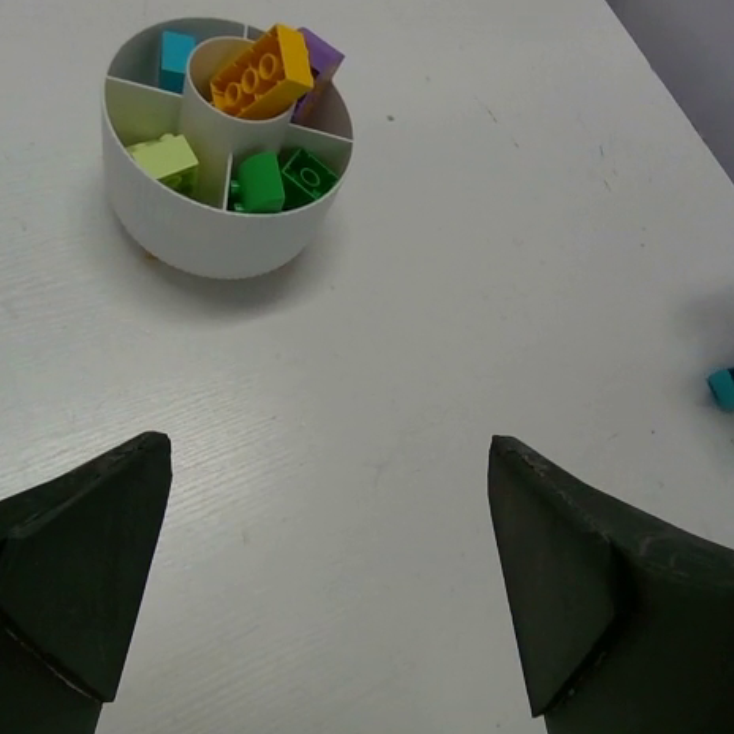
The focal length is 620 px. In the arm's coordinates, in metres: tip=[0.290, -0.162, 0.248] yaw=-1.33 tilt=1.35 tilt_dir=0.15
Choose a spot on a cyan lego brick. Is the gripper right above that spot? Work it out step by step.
Cyan lego brick: at (176, 45)
Going straight down, the gripper lands at: (194, 576)
Offset right in the image ≈ -0.057 m
Offset up in the image ≈ 0.289 m
Image right, in the arm's axes = (cos(yaw), sin(yaw)) = (cos(-1.33), sin(-1.33)) = (0.238, -0.971)
Image up, in the arm's axes = (-sin(yaw), cos(yaw)) = (0.971, 0.238)
Move = offset right · image right + offset up · image up = -0.057 · (0.238, -0.971) + 0.289 · (0.971, 0.238) = (0.267, 0.124) m
Target = tip + move = (0.290, -0.162) + (0.267, 0.124) = (0.557, -0.038) m
Length of the move = √(0.267² + 0.124²) = 0.294 m
Lined up (within 0.02 m)? 0.294 ≥ 0.02, so no
